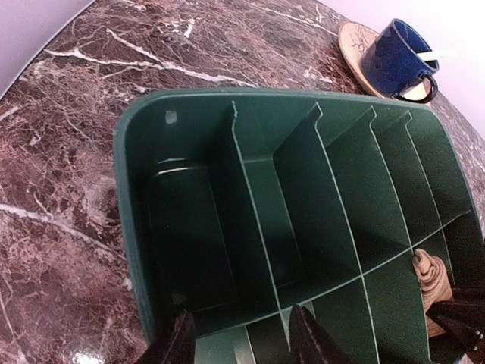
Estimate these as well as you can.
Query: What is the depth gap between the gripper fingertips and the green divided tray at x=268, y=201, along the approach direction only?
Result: Approximately 0.127 meters
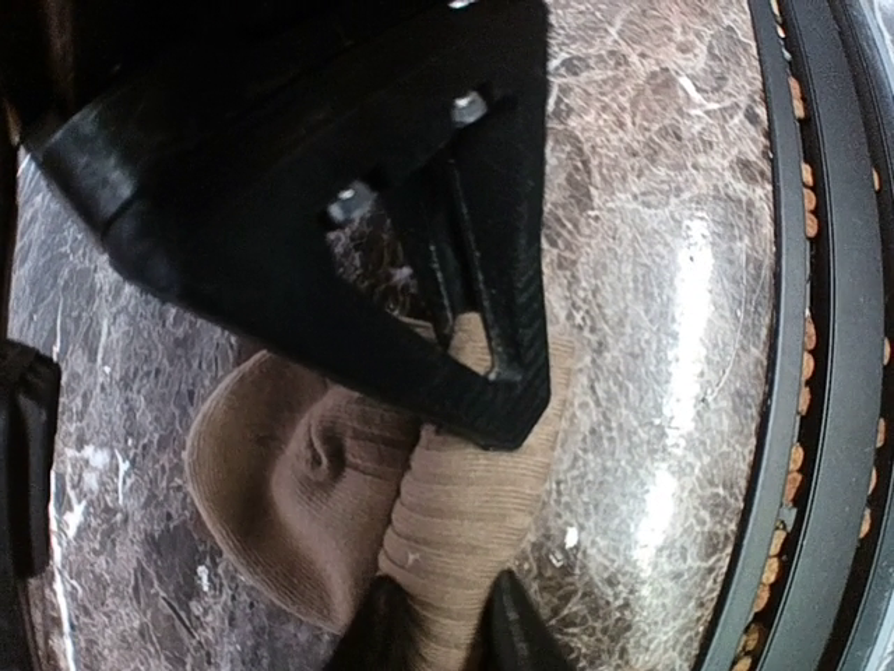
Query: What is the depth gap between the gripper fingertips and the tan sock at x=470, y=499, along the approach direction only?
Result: Approximately 0.005 meters
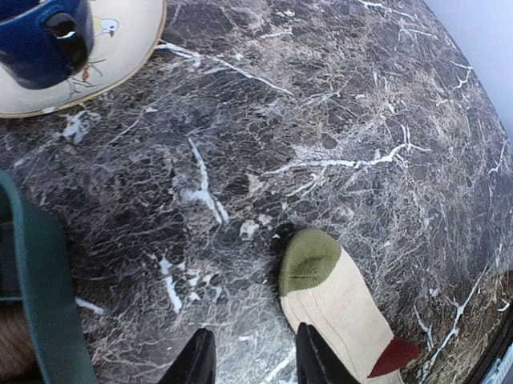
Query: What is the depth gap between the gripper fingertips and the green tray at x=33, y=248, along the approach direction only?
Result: Approximately 0.018 meters
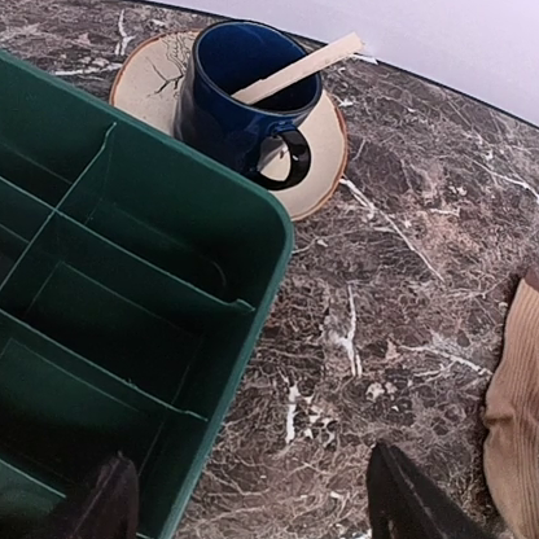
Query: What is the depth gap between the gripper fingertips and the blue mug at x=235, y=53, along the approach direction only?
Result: Approximately 0.266 meters
